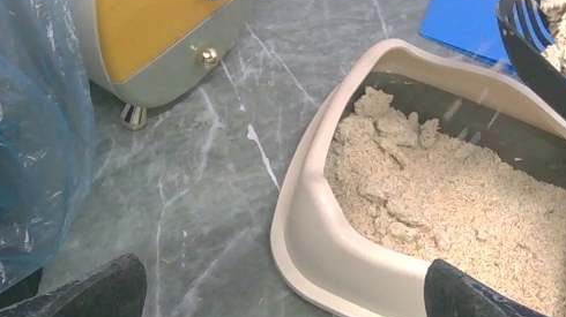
Input: How far is the litter box seen at 347,273 displaced sideways from the gripper fingers in metres?
Output: right: 0.038
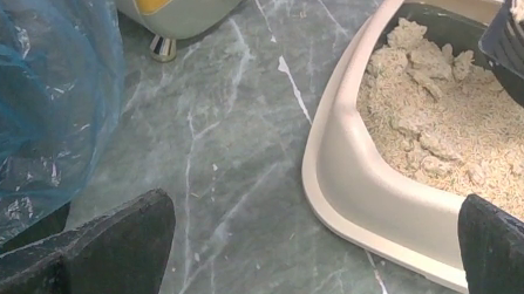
Input: How far is the litter box seen at 382,211 displaced sideways from the gripper fingers in metres?
Output: right: 0.041
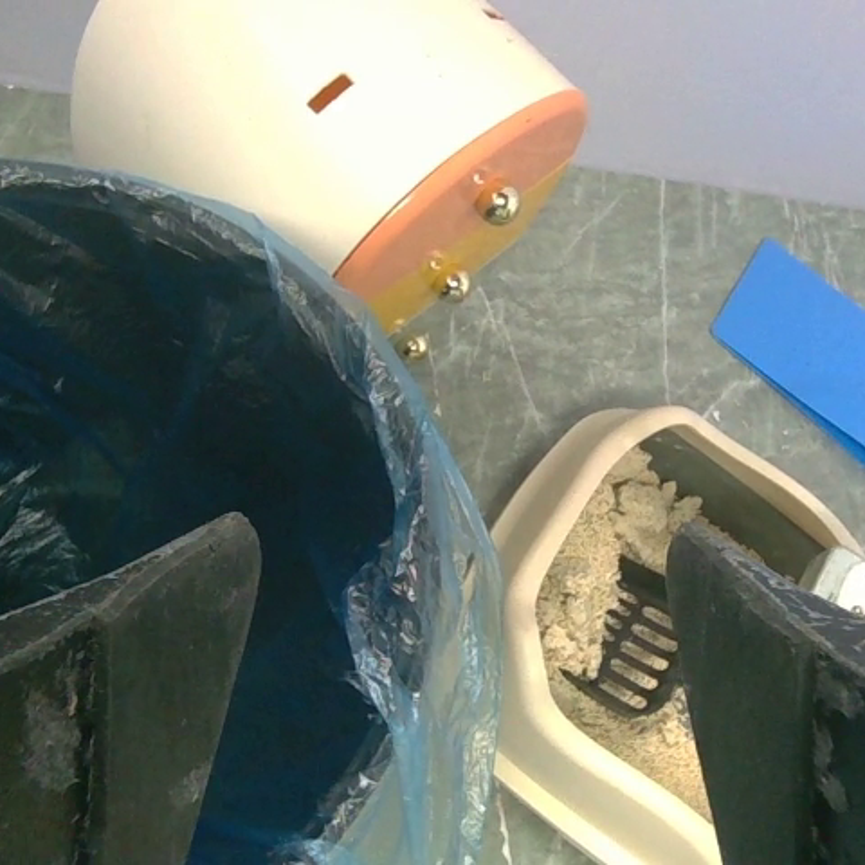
Input: How far is the litter box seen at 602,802 displaced sideways from the gripper fingers in metres?
Output: right: 0.068
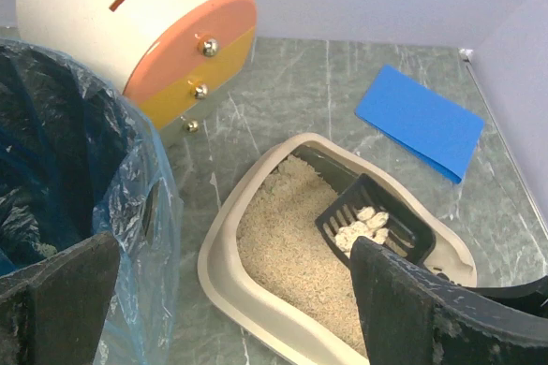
Input: How far is the black slotted scoop displaced sideways from the gripper fingers in metres?
Output: right: 0.195
